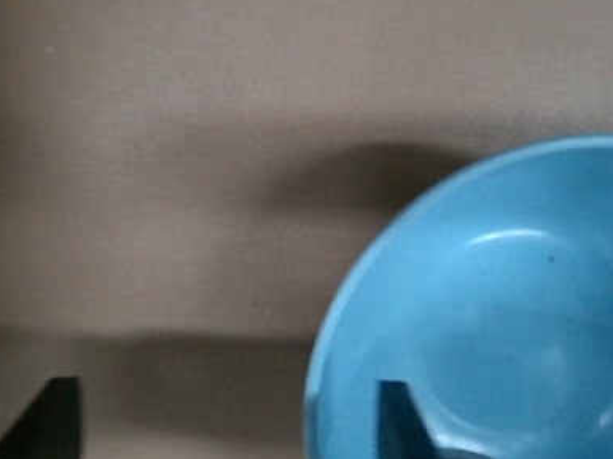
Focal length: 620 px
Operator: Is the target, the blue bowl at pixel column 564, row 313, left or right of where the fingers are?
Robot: right
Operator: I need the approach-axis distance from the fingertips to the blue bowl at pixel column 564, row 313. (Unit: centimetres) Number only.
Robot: 2.0
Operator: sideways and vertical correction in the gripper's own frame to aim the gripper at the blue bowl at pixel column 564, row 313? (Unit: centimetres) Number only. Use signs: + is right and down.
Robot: (9.9, -2.5)
